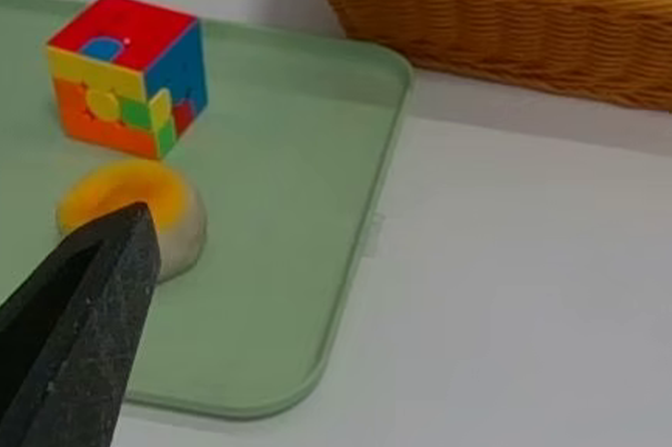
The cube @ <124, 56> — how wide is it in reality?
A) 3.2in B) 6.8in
A
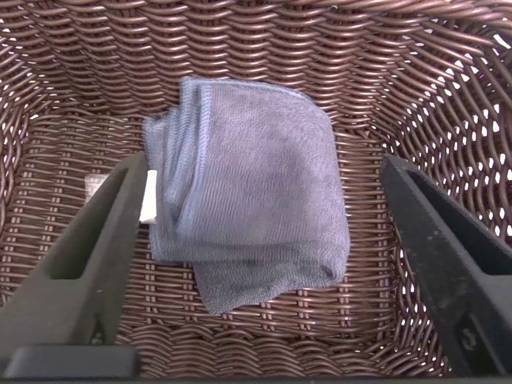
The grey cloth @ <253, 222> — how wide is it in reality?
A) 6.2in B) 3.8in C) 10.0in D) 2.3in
B
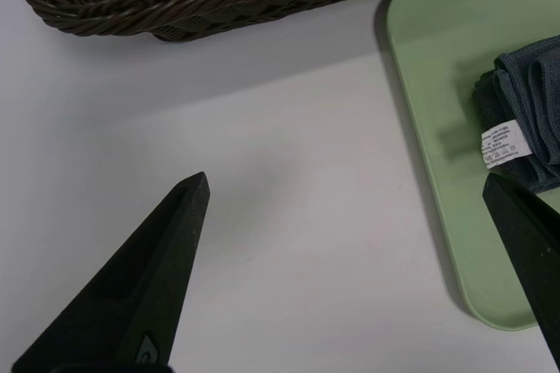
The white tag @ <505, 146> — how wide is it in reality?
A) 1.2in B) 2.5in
A
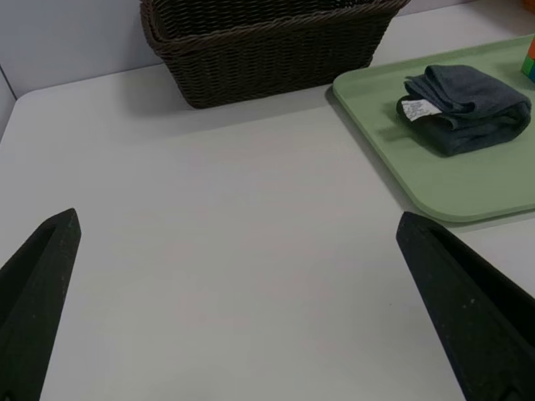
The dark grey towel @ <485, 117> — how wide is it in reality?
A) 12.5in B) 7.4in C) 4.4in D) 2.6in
C
